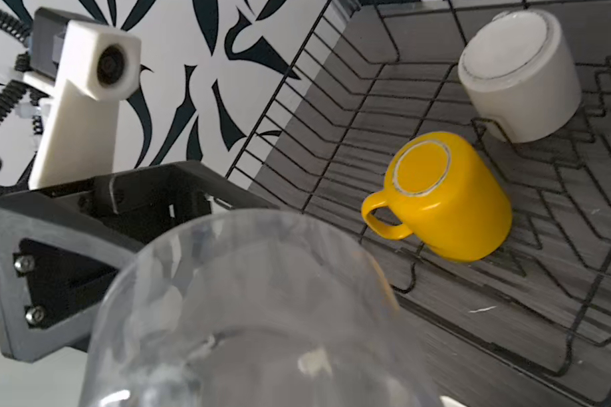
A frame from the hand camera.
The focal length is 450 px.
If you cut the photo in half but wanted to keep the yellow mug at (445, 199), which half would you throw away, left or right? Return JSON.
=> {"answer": "left"}
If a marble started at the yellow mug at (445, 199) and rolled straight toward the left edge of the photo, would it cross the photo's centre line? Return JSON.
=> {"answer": "yes"}
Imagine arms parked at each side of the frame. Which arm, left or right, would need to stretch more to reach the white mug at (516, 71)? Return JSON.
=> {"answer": "left"}
